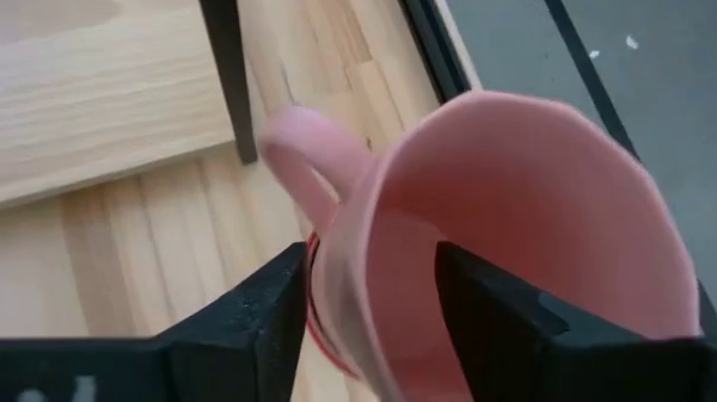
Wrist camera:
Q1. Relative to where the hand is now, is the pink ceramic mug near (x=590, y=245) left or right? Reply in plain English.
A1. The lateral correction needed for the pink ceramic mug near (x=590, y=245) is to the right.

